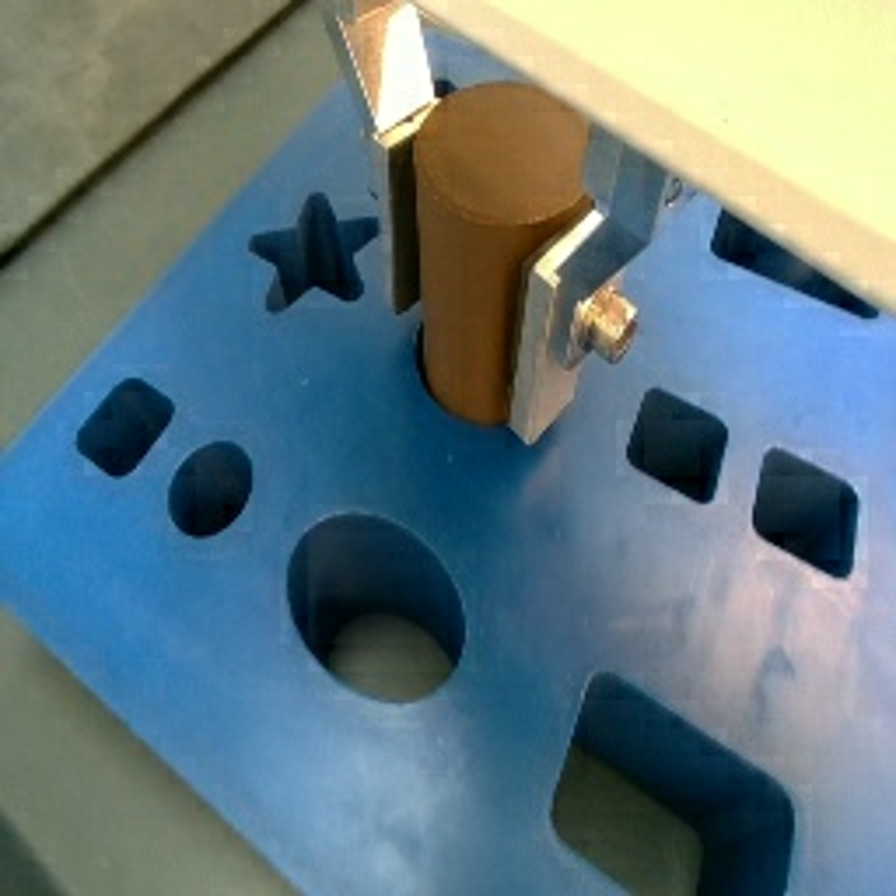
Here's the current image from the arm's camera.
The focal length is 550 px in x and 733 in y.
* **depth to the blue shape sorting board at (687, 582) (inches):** 5
